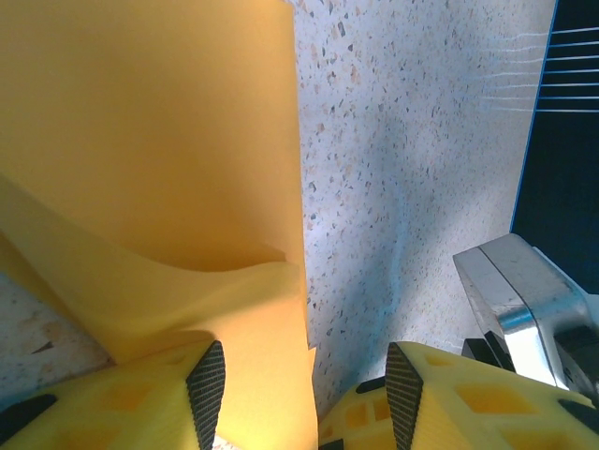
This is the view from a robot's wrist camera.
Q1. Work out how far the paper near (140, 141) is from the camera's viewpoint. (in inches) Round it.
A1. 3 inches

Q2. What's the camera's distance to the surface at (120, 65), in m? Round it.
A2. 0.07 meters

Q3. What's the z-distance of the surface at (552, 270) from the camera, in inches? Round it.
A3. 4 inches

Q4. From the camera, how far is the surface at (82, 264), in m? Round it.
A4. 0.07 meters

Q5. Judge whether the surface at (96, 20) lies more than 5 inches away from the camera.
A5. no

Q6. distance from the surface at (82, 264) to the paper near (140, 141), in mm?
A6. 26 millimeters

